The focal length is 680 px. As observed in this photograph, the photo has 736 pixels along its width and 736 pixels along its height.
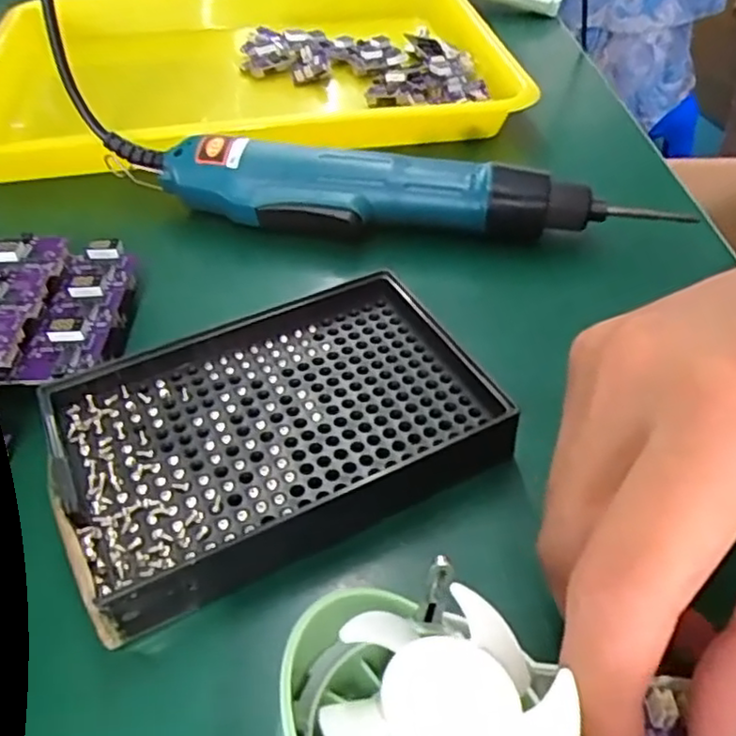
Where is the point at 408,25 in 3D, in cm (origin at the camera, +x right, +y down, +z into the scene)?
(3.3, -27.8, 55.0)

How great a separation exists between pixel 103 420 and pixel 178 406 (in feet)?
0.08

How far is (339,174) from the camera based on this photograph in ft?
1.03

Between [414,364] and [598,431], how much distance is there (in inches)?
4.07

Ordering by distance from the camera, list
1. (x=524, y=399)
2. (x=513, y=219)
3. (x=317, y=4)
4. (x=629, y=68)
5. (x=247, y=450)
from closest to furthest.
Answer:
1. (x=247, y=450)
2. (x=524, y=399)
3. (x=513, y=219)
4. (x=317, y=4)
5. (x=629, y=68)

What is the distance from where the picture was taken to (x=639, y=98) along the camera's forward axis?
3.105 feet

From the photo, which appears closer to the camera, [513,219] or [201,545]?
[201,545]

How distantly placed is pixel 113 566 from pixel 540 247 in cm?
23.1

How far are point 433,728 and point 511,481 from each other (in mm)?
116

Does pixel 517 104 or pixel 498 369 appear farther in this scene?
pixel 517 104

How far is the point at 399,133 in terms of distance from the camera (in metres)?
0.38

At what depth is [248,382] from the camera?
0.797 ft

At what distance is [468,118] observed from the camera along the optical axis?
374mm

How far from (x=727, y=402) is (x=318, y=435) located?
13.1cm

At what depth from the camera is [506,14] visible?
55.0 centimetres

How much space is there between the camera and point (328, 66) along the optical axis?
46.0 centimetres

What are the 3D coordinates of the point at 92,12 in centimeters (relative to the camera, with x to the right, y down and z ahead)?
(-20.6, -26.5, 50.4)

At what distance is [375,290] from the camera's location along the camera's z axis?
273 millimetres

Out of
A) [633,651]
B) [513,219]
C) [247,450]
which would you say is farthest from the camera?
[513,219]

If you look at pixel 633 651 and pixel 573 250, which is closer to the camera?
pixel 633 651

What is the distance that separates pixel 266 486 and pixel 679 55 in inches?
40.00

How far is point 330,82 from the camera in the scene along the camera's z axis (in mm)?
452

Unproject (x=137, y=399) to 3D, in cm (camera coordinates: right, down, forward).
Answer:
(-8.1, 1.1, 23.7)
